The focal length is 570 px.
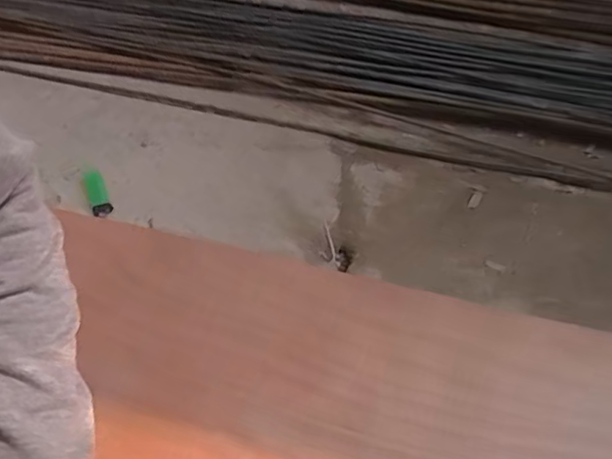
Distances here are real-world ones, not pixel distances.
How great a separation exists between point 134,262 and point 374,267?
0.285 m

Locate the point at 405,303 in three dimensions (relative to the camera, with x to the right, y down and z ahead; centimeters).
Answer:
(11.3, 8.4, 63.7)

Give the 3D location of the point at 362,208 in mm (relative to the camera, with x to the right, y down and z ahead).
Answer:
(75, -28, 755)

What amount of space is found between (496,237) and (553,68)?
0.390m

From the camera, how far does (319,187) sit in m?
0.771

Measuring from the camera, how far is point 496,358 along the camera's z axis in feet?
1.947

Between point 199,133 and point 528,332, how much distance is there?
0.517 m

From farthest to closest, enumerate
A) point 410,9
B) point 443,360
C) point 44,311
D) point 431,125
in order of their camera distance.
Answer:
point 410,9, point 431,125, point 443,360, point 44,311

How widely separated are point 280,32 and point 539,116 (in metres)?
0.453

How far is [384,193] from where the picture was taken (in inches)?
30.59

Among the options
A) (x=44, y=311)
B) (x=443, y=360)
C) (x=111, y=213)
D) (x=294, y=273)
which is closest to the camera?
(x=44, y=311)

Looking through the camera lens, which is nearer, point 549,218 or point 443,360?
point 443,360

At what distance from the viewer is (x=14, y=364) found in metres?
0.275

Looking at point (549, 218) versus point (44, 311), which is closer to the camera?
point (44, 311)

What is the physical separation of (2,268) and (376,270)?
474mm

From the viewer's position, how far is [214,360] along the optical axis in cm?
55.7

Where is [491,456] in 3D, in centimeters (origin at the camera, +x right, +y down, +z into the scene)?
(16.9, 20.7, 51.1)

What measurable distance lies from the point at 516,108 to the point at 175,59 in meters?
0.558

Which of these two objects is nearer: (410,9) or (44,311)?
(44,311)

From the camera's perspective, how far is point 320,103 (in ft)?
2.861

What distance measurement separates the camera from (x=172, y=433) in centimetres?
49.5

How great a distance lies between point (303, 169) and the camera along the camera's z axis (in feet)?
2.609

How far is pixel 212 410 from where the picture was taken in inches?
20.39
